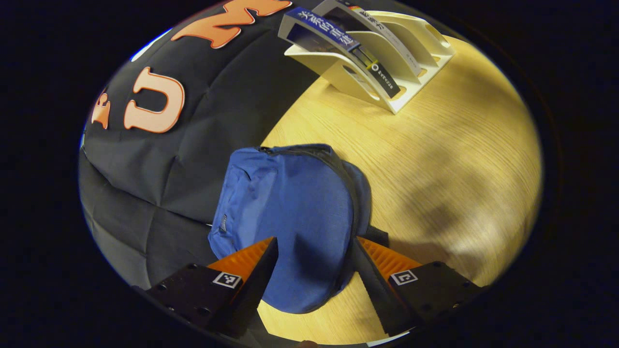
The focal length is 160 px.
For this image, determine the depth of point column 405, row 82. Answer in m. 0.181 m
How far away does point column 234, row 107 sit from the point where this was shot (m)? 0.461 m
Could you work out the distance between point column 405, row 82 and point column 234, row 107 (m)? 0.529 m
